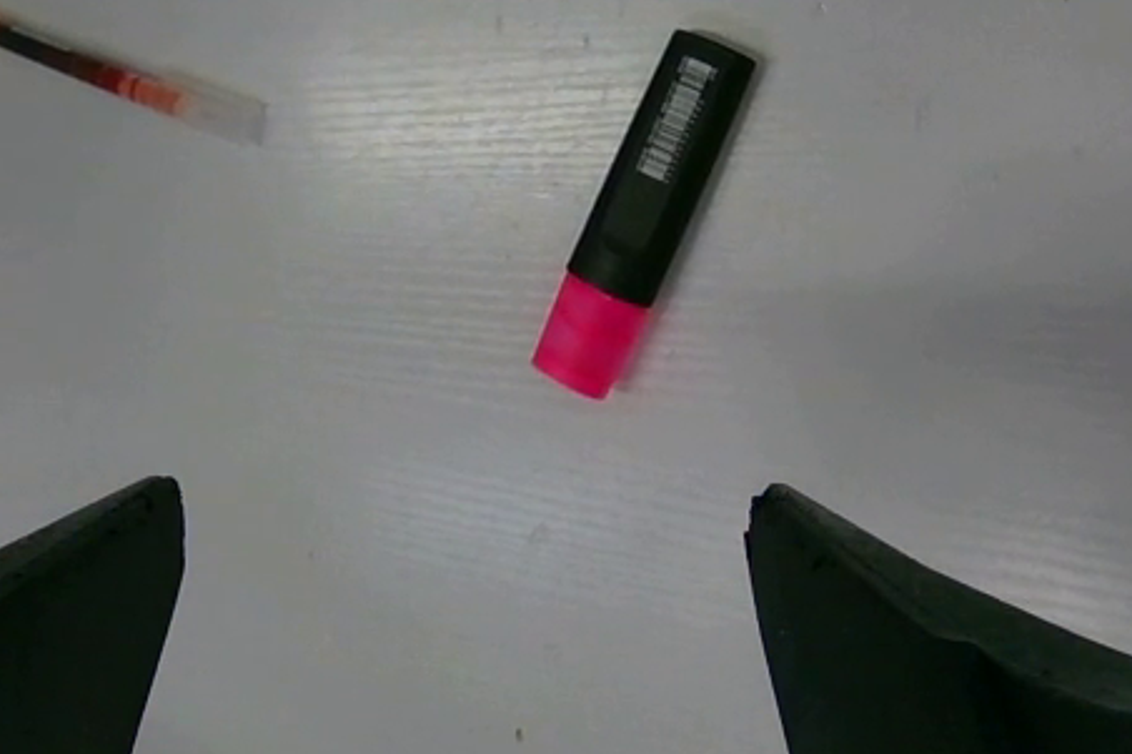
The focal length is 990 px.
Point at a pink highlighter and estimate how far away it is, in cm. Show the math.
Position in the image: (647, 201)
Edges: (566, 387), (718, 44)
Span in pixels = √((718 − 566)² + (387 − 44)²) = 375 px
Physical span ≈ 10.5 cm
Depth = focal length × physical span / span in pixels = 990 × 10.5 / 375 = 27.7 cm
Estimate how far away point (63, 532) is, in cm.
11.8
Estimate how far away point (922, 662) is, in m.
0.088
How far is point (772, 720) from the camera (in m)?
0.311
